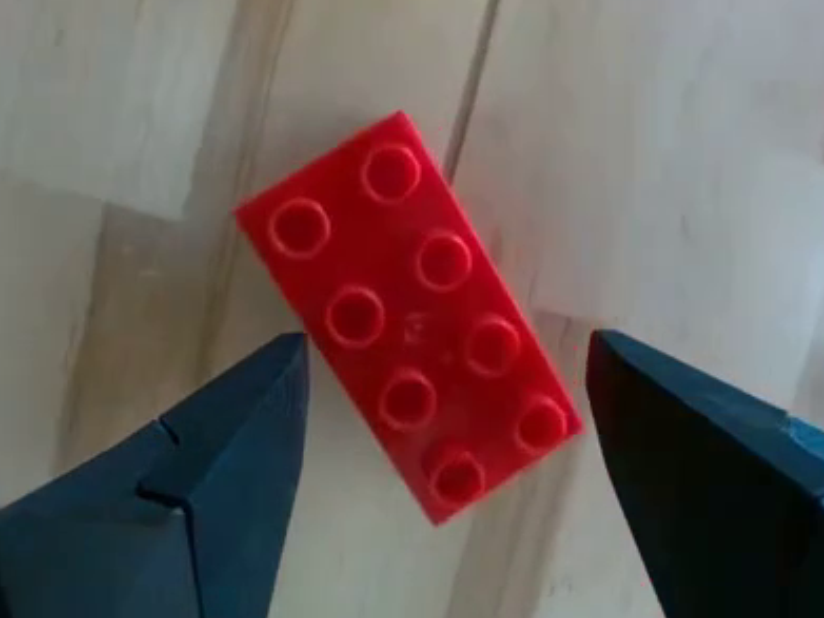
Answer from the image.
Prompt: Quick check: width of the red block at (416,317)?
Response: around 0.031 metres

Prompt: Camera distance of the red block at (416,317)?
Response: around 0.110 metres

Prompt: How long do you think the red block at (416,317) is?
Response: around 0.061 metres

